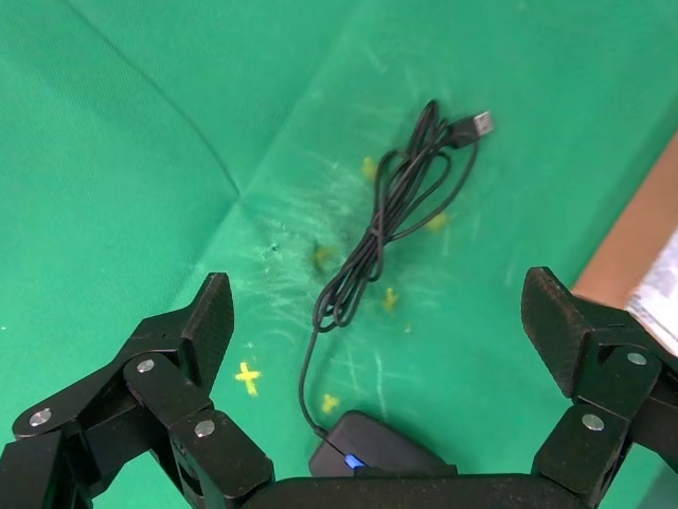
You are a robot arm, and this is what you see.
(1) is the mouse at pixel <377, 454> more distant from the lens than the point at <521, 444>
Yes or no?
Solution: No.
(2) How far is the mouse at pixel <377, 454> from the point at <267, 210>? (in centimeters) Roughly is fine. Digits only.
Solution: 17
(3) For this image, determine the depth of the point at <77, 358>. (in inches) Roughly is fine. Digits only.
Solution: 9
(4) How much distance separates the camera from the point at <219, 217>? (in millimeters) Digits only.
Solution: 237
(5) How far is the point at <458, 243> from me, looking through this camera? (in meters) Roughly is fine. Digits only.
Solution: 0.28
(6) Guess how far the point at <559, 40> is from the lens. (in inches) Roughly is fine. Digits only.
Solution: 11
